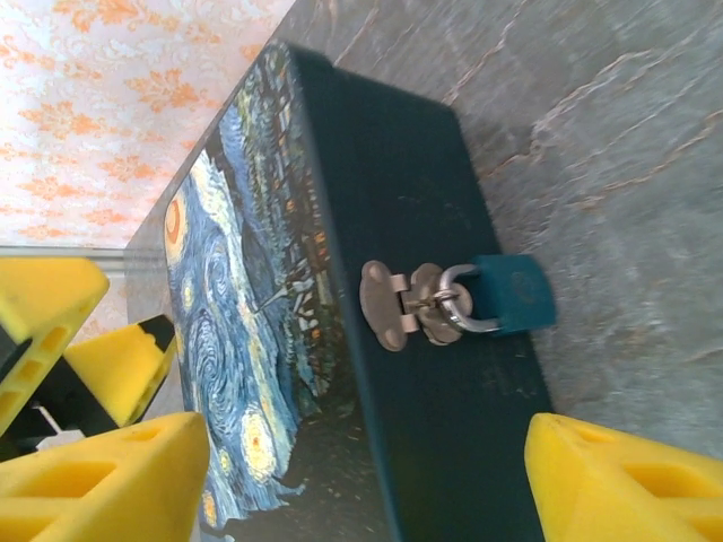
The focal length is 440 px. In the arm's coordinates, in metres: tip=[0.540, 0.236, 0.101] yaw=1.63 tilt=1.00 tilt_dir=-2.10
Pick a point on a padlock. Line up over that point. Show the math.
Padlock: at (515, 295)
Spot straight below the gripper: (411, 421)
Offset right in the image ~ -0.004 m
Offset up in the image ~ 0.028 m
Image right, in the arm's axes = (cos(yaw), sin(yaw)) = (cos(1.63), sin(1.63)) = (-0.059, 0.998)
Image up, in the arm's axes = (-sin(yaw), cos(yaw)) = (-0.998, -0.059)
Move = offset right * image right + offset up * image up = -0.004 * (-0.059, 0.998) + 0.028 * (-0.998, -0.059) = (-0.028, -0.006) m
New position = tip + move = (0.540, 0.236) + (-0.028, -0.006) = (0.512, 0.230) m
Distance to move = sqrt((-0.028)**2 + (-0.006)**2) = 0.029 m
Lined up before moving (within 0.02 m)? 0.029 >= 0.02, so no
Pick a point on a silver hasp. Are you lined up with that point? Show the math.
Silver hasp: at (401, 303)
Spot straight below the gripper: (411, 421)
Offset right in the image ~ -0.011 m
Offset up in the image ~ 0.027 m
Image right, in the arm's axes = (cos(yaw), sin(yaw)) = (cos(1.63), sin(1.63)) = (-0.059, 0.998)
Image up, in the arm's axes = (-sin(yaw), cos(yaw)) = (-0.998, -0.059)
Move = offset right * image right + offset up * image up = -0.011 * (-0.059, 0.998) + 0.027 * (-0.998, -0.059) = (-0.026, -0.013) m
New position = tip + move = (0.540, 0.236) + (-0.026, -0.013) = (0.514, 0.223) m
Distance to move = sqrt((-0.026)**2 + (-0.013)**2) = 0.029 m
Lined up (within 0.02 m)? 0.029 >= 0.02, so no
